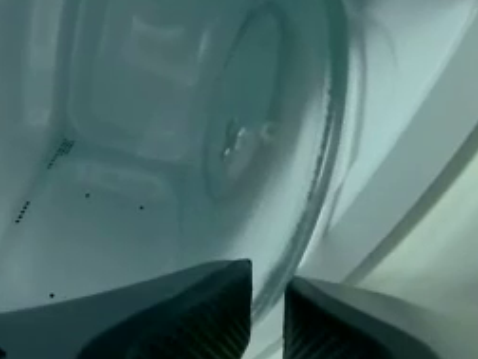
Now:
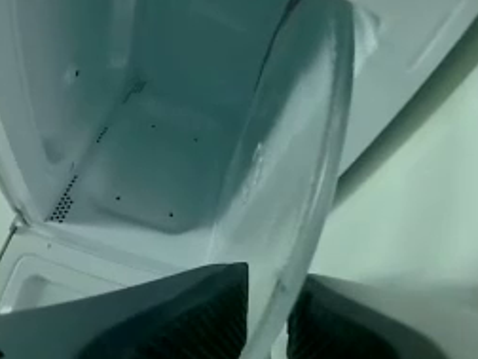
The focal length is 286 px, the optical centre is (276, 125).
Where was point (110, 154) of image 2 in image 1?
[35, 237]
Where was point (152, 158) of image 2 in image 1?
[90, 237]
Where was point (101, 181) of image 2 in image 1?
[26, 274]
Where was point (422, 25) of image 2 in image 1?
out of view
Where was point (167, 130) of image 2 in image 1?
[106, 198]
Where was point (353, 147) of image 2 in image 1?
[403, 192]
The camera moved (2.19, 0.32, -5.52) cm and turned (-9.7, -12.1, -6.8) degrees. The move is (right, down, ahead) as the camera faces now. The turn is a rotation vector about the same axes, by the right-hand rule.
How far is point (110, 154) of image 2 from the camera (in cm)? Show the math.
Match in image 1: (35, 237)
Lens distortion: too large to triangulate
Depth by eye ~ 31.3 cm
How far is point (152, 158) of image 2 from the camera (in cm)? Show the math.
Match in image 1: (90, 237)
Lens distortion: too large to triangulate
Depth by eye ~ 33.9 cm
